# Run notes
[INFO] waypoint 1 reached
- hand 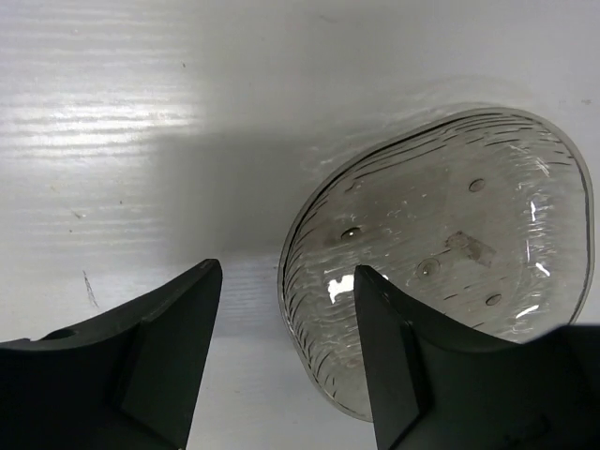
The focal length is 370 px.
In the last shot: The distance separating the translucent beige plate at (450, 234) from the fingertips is 8.2 cm.
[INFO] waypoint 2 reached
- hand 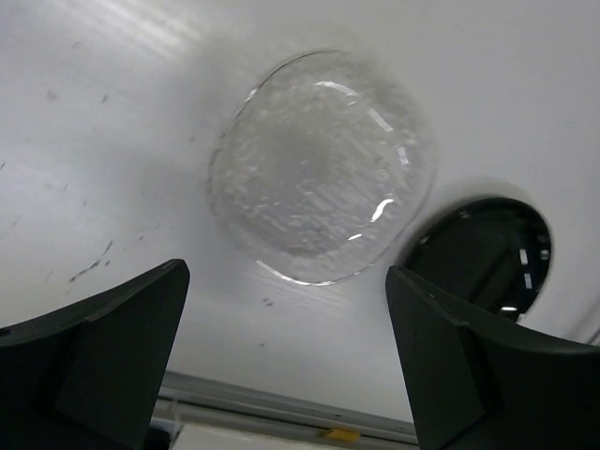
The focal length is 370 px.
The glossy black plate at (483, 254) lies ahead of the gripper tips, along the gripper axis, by 10.0 cm.
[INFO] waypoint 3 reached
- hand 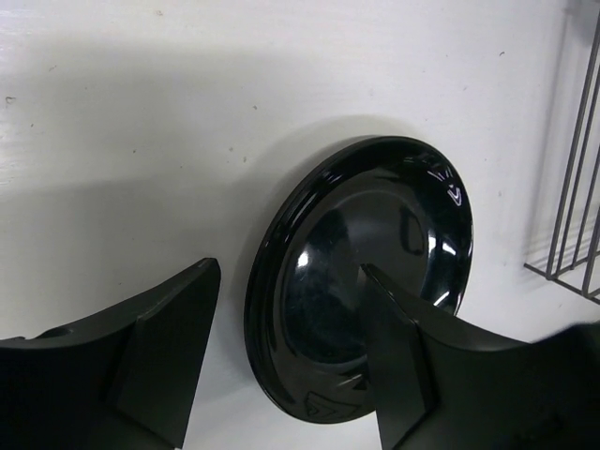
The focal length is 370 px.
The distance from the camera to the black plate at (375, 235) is 19.1 cm.
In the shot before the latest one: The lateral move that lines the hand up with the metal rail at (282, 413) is 1.0 cm to the left.
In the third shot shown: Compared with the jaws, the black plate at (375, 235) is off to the right.
